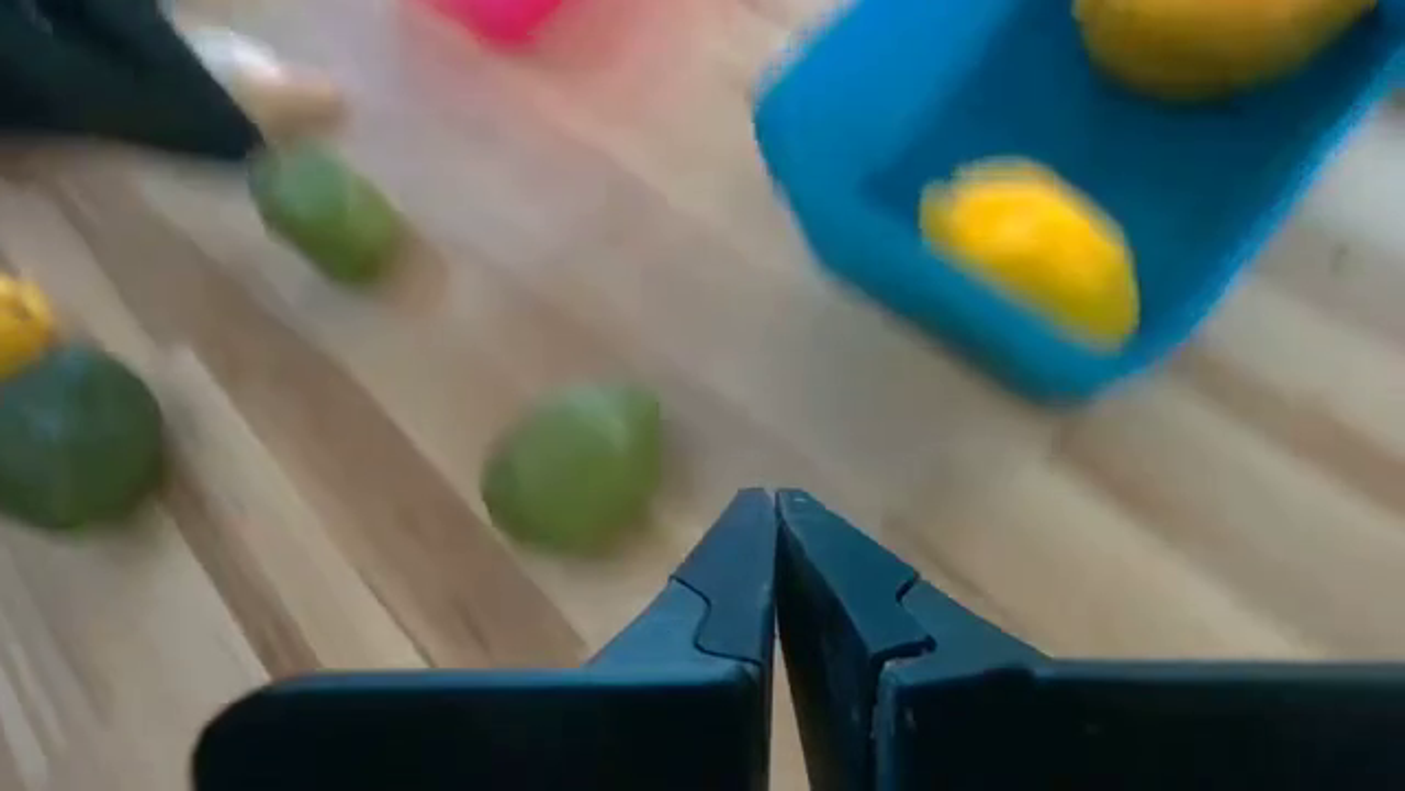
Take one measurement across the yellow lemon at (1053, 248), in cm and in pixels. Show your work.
True span ≈ 6.1 cm
Opposite edges: (949, 184), (1138, 300)
Span in the image = sqrt((1138 - 949)^2 + (300 - 184)^2) = 222 px
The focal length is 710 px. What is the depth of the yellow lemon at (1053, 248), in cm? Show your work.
Depth = focal length * true span / span in the image = 710 * 6.1 / 222 = 19.5 cm
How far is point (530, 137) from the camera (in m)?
0.30
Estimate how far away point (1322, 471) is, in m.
0.20
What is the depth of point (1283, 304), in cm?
21.4
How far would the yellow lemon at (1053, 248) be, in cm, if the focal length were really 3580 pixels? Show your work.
Depth = focal length * true span / span in the image = 3580 * 6.1 / 222 = 98.4 cm
